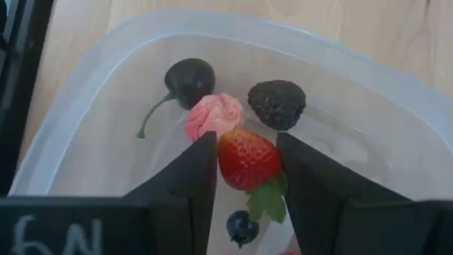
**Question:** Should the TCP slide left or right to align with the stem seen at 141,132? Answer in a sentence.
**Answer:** From the hand's current position, the stem seen at 141,132 is to the left.

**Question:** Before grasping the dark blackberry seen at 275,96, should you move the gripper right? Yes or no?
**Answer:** Yes

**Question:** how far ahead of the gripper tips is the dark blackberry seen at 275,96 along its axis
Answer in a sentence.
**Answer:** Along where the gripper points, the separation between its tips and the dark blackberry seen at 275,96 is 0.7 in.

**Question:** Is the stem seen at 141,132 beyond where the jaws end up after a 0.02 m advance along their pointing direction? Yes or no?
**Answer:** Yes

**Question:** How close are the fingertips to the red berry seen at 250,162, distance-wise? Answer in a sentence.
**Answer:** Measured from the fingertips, the red berry seen at 250,162 is 0.5 in away.

